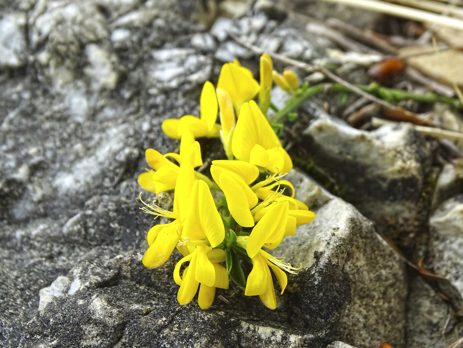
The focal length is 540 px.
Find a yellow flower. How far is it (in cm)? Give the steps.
Position in the image: (174, 229)
Opposite edges: (151, 267), (190, 164)
Span in the image = sqrt((190 - 151)**2 + (267 - 164)**2) = 110 px
True span ~ 1.7 cm
Distance = focal length * true span / span in the image = 540 * 1.7 / 110 = 8.3 cm
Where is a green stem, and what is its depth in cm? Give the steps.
Position in the image: (296, 102)
Opposite edges: (271, 121), (322, 84)
Span in the image = sqrt((322 - 271)**2 + (121 - 84)**2) = 63 px
True span ~ 1.3 cm
Distance = focal length * true span / span in the image = 540 * 1.3 / 63 = 11.1 cm
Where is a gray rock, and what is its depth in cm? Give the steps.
Position in the image: (374, 166)
Opposite edges: (307, 128), (420, 194)
Span in the image = sqrt((420 - 307)**2 + (194 - 128)**2) = 131 px
True span ~ 2.7 cm
Distance = focal length * true span / span in the image = 540 * 2.7 / 131 = 11.1 cm
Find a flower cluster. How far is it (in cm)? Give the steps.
Position in the image: (240, 186)
Opposite edges: (205, 308), (240, 65)
Span in the image = sqrt((240 - 205)**2 + (308 - 65)**2) = 246 px
True span ~ 3.8 cm
Distance = focal length * true span / span in the image = 540 * 3.8 / 246 = 8.3 cm
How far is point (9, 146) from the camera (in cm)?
11.4
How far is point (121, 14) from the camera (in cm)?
12.8
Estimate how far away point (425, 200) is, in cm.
11.0
